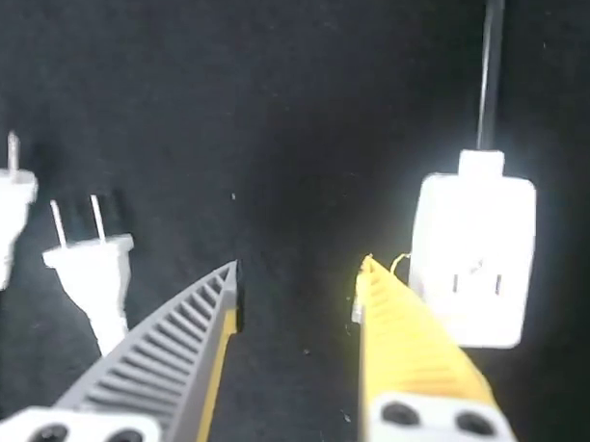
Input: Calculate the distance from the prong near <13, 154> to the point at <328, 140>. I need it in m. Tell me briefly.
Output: About 0.097 m, straight-line.
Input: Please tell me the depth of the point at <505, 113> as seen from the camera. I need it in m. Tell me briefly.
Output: Maybe 0.137 m.
